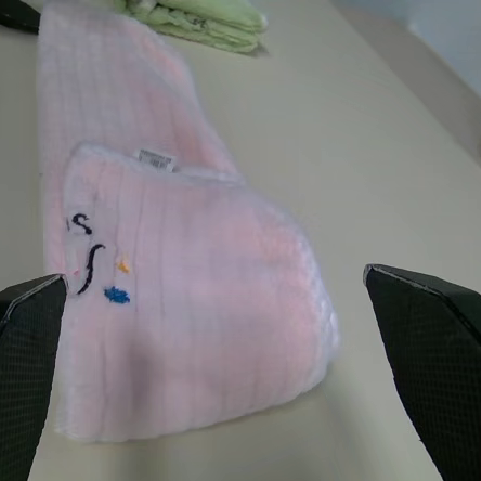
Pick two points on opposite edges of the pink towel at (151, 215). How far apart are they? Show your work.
Physical size: about 12.3 cm
Endpoints: (43, 224), (275, 206)
Size in the image = sqrt((275 - 43)^2 + (224 - 206)^2) = 233 px
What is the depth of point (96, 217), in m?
0.208
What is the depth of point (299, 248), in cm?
22.1
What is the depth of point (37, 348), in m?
0.081
